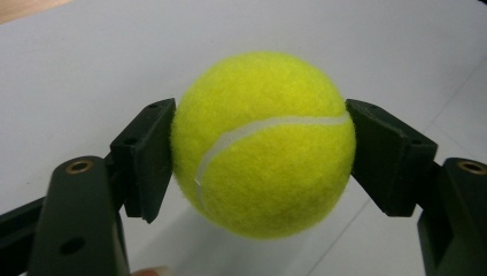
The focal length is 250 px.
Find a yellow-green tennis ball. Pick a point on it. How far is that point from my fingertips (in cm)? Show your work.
Where the fingertips would meet: at (254, 127), depth ≈ 10.8 cm
Yellow-green tennis ball: at (262, 139), depth ≈ 7.7 cm
Ahead = object depth − fingertip depth = 7.7 − 10.8 = -3.1 cm
Right of the fingertips ≈ 0.1 cm
Down from the fingertips ≈ 0.5 cm
Total distance = √(ahead² + right² + down²) = √((-3.1)² + 0.1² + 0.5²) = 3.1 cm
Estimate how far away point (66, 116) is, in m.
0.177
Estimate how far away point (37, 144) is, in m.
0.166
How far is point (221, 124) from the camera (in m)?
0.081
